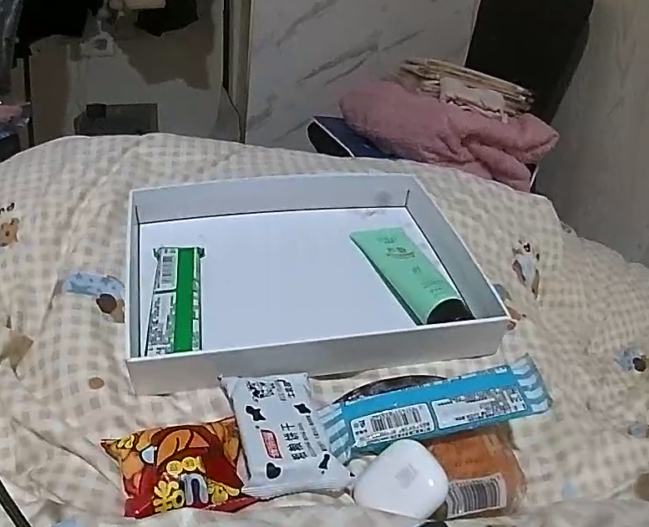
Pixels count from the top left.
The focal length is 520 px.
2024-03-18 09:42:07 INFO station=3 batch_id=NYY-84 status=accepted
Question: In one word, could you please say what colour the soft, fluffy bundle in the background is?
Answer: Pink

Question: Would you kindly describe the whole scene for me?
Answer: A shallow white box sits on a checked, patterned bedspread, with a green-and-white packet and a green tube inside it. Several colourful packets and a rounded white object lie in front of the box. A soft pink bundle and a marble-patterned surface are visible in the background.

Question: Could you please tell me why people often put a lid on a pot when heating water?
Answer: A lid keeps the heat in, so the water boils sooner.

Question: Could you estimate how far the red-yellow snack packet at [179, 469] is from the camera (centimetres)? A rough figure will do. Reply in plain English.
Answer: Approximately 22 cm.

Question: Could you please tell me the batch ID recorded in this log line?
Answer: The batch ID is NYY-84.

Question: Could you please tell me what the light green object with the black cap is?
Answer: A squeeze tube

